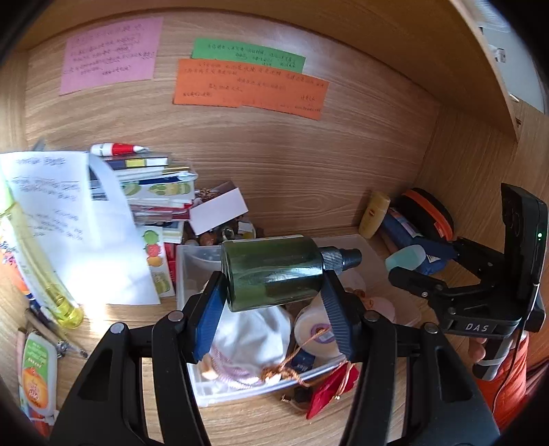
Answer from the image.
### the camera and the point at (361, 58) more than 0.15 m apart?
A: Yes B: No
A

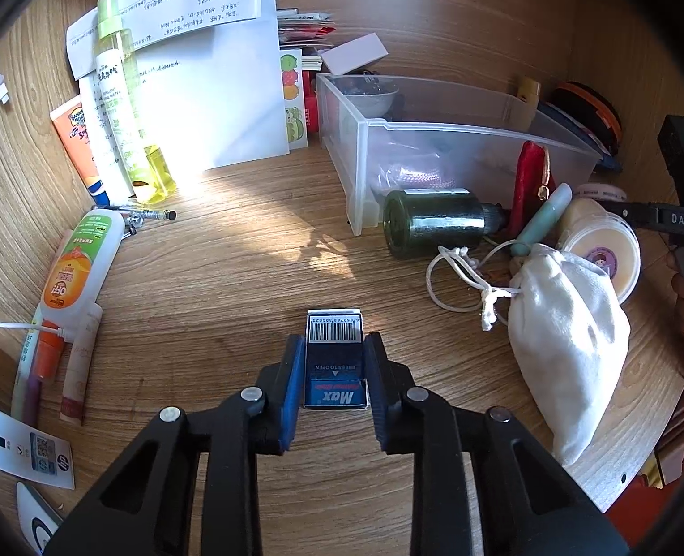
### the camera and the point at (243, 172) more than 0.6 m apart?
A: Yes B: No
B

